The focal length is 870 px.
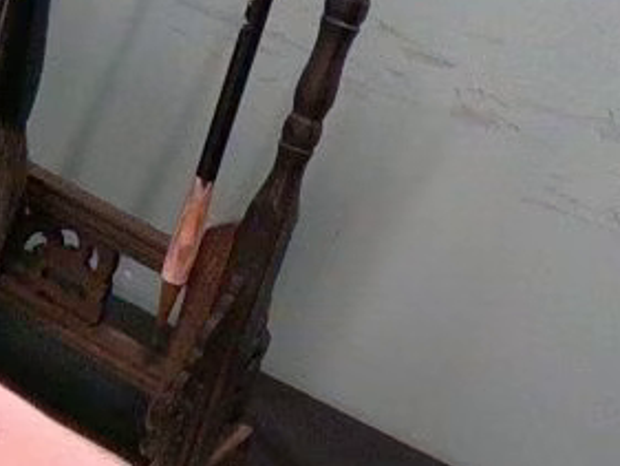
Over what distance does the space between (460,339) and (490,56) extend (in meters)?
0.130

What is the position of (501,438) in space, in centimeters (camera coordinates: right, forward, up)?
(9.4, 41.1, -10.0)

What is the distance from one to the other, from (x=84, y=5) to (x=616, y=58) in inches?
9.94

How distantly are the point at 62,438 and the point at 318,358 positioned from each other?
136 millimetres

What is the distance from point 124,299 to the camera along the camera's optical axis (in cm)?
44.9

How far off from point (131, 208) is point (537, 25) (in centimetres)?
22.1

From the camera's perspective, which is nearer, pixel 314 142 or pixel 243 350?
pixel 314 142

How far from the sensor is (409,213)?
405 millimetres

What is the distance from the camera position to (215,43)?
42.6cm

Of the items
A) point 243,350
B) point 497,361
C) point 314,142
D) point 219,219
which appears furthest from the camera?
point 219,219

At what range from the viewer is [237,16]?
1.373 ft

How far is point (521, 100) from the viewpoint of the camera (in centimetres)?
37.7

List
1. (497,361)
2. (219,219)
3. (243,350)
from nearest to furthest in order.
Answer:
(243,350) → (497,361) → (219,219)

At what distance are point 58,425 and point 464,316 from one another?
18.7 cm

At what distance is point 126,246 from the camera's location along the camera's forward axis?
0.313 metres

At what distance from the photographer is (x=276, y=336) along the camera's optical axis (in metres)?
0.443

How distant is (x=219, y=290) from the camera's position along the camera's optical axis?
293 mm

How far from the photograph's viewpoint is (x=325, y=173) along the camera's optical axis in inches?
16.36

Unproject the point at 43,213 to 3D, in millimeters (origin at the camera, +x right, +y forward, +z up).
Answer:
(-96, 325, 6)

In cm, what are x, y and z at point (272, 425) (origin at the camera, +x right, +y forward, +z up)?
(-1.7, 40.8, -9.2)

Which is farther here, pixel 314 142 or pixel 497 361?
pixel 497 361

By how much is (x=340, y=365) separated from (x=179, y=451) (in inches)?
5.58
